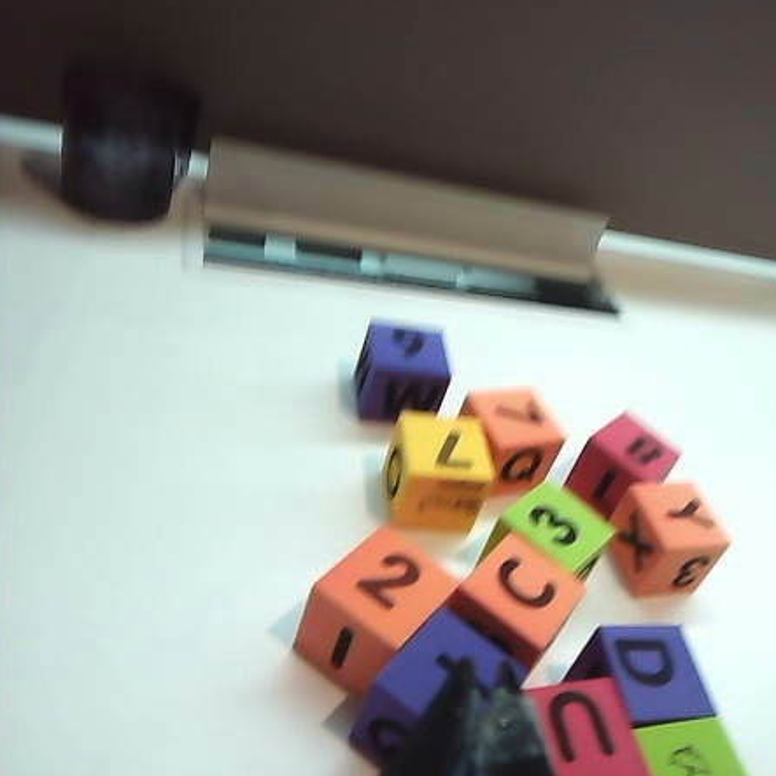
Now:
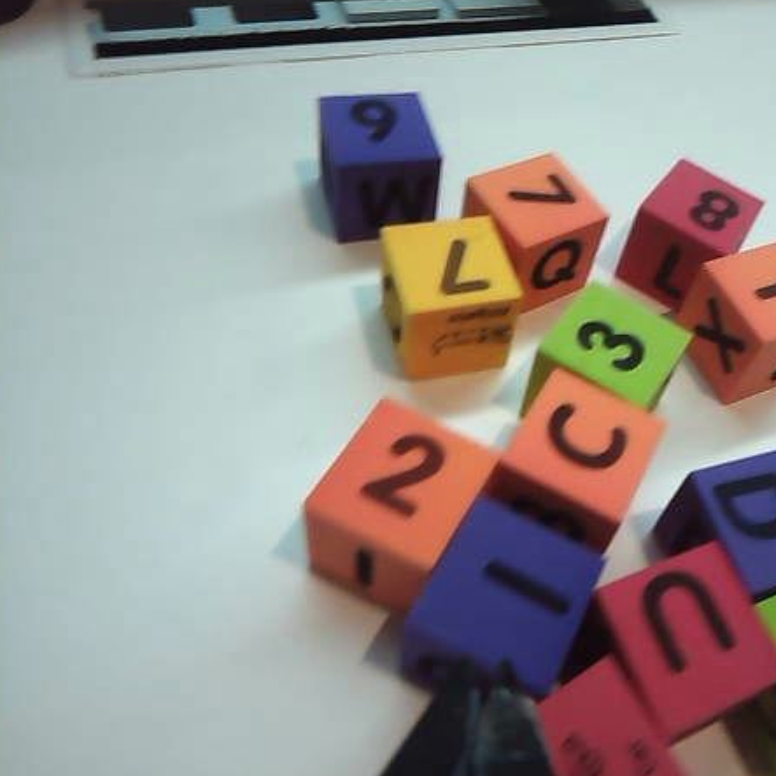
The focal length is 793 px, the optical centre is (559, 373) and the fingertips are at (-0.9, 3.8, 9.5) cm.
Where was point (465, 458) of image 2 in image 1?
[434, 578]
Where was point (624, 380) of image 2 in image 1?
[560, 552]
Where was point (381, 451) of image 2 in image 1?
[375, 560]
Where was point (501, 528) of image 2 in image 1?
[455, 632]
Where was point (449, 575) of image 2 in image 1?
[411, 655]
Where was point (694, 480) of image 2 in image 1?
[601, 633]
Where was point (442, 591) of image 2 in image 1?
[403, 665]
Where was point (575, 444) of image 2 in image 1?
[517, 586]
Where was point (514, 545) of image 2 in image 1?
[462, 646]
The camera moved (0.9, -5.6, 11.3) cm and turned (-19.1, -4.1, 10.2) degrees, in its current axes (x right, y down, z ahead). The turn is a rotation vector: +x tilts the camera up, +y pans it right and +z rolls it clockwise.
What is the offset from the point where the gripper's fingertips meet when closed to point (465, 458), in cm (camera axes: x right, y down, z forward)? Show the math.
In image 1: (434, 578)
Lens distortion: small
Corrected for the turn = (434, 578) rotated by (19.1, 4.1, -10.2) degrees = (508, 323)
Parallax in y = 323 - 458 = -135 px
Pixels from centre = 323 - 373 = -50 px
Depth = (focal length * move down - pixels from centre * move ahead) / parallax = (793 * (-5.6) - (-50) * 11.3) / (-135) = (-4440.8 - (-565)) / (-135) = -3875.8 / (-135) = 28.7 cm
Right of the camera = (x - centre x) * depth / focal length = (465 - 559) * 28.7 / 793 = -3.4 cm
Down from the camera = (y - centre y) * depth / focal length = (458 - 373) * 28.7 / 793 = 3.1 cm
From the fingertips = (right, down, depth) - fingertips = (-3.4, 3.1, 28.7) - (-0.9, 3.8, 9.5) = (-2.5, -0.7, 19.2) cm
Between the fingers? no
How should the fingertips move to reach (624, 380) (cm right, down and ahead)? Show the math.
In image 1: (560, 552)
Lens distortion: small
Corrected for the turn = (560, 552) rotated by (19.1, 4.1, -10.2) degrees = (624, 278)
Parallax in y = 278 - 380 = -102 px
Pixels from centre = 278 - 373 = -95 px
Depth = (focal length * move down - pixels from centre * move ahead) / parallax = (793 * (-5.6) - (-95) * 11.3) / (-102) = (-4440.8 - (-1073.5)) / (-102) = -3367.3 / (-102) = 33.0 cm
Right of the camera = (x - centre x) * depth / focal length = (624 - 559) * 33.0 / 793 = 2.7 cm
Down from the camera = (y - centre y) * depth / focal length = (380 - 373) * 33.0 / 793 = 0.3 cm
From the fingertips = (right, down, depth) - fingertips = (2.7, 0.3, 33.0) - (-0.9, 3.8, 9.5) = (3.6, -3.5, 23.5) cm
Between the fingers? no
